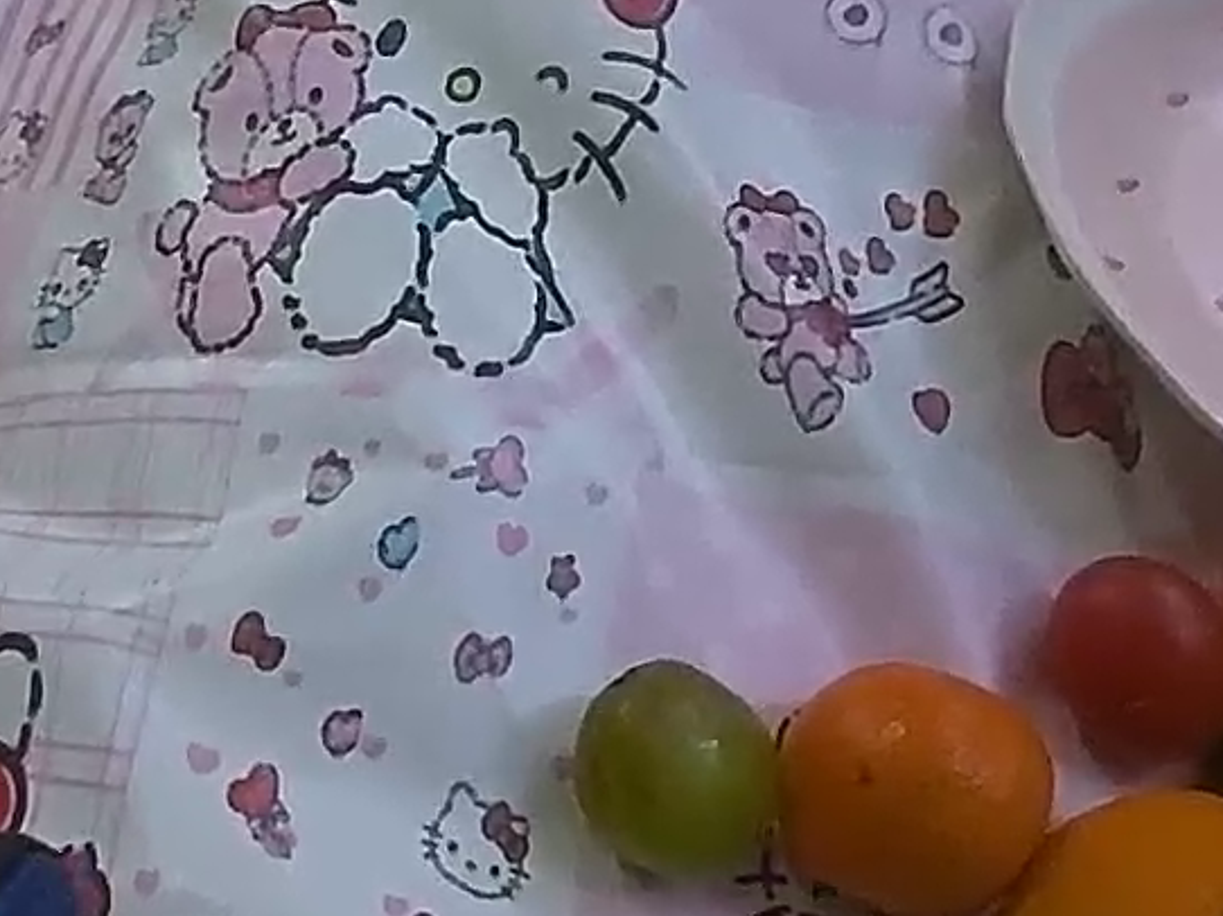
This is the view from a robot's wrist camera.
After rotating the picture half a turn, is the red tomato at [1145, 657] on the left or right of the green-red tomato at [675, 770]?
left
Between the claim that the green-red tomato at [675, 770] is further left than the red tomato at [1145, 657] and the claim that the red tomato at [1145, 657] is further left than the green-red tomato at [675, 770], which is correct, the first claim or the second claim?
the first claim
